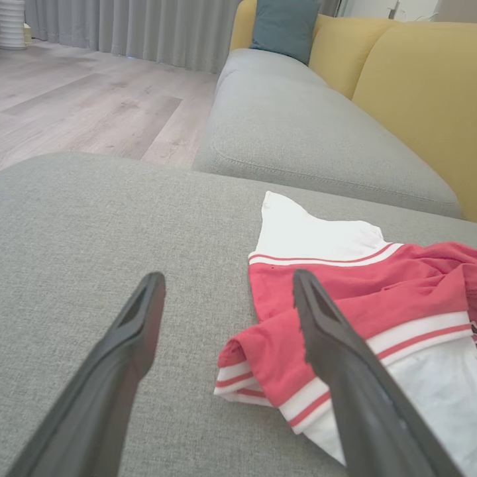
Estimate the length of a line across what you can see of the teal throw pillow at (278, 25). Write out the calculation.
Physical span ≈ 43.2 cm
Edges: (254, 21), (312, 32)
Apparent span = √((312 - 254)² + (32 - 21)²) = 59 px
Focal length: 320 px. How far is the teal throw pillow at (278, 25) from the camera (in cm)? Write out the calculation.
Depth = focal length × physical span / apparent span = 320 × 43.2 / 59 = 234.3 cm
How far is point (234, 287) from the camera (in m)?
0.253
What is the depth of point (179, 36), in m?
3.173
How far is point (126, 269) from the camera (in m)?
0.253
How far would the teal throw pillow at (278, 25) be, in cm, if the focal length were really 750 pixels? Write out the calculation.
Depth = focal length × physical span / apparent span = 750 × 43.2 / 59 = 549.2 cm
